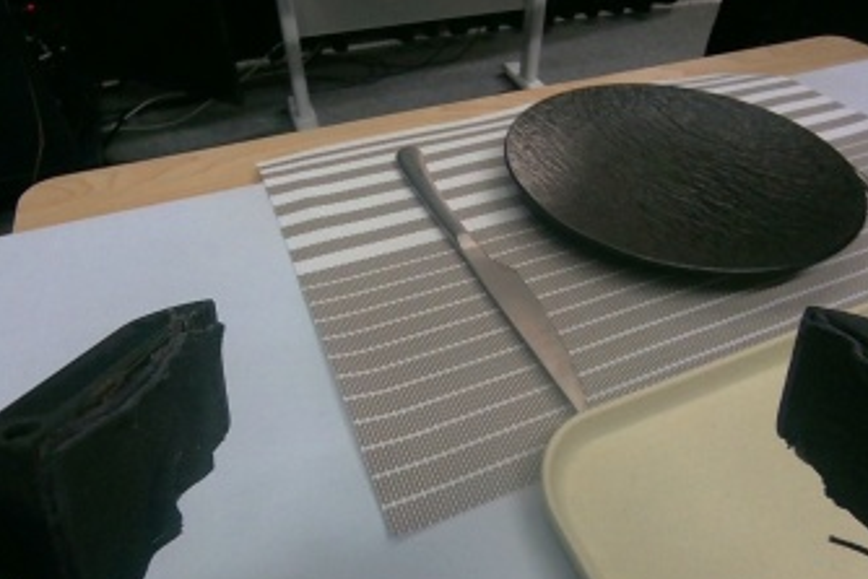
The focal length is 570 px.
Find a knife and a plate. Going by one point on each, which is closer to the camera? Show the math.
Knife: pixel (489, 271), depth ≈ 29.5 cm
Plate: pixel (684, 175), depth ≈ 35.5 cm
Comparison: 29.5 < 35.5
Closer to the camera: knife
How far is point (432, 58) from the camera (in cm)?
203.9
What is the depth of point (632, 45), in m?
2.128
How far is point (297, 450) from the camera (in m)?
0.222
